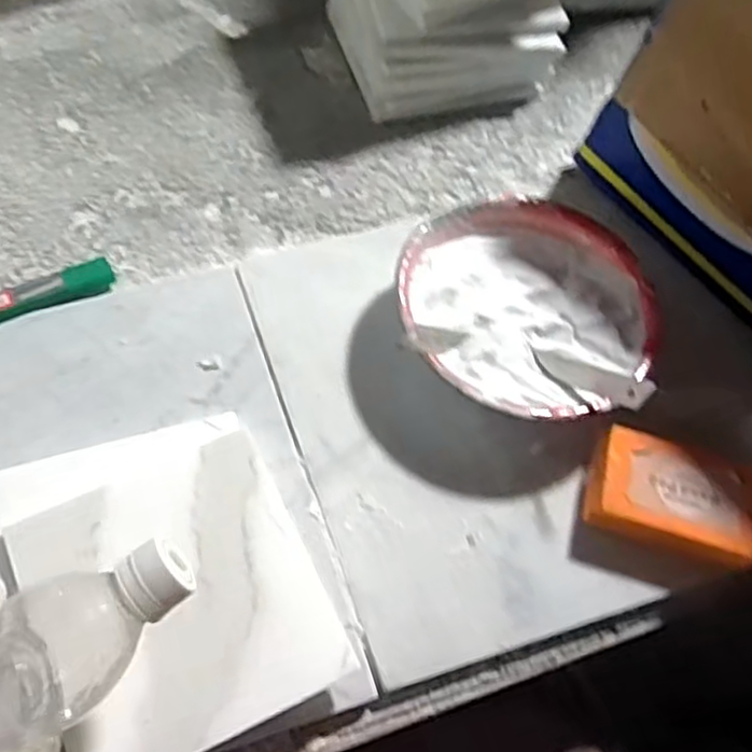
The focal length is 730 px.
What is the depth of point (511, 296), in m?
0.47
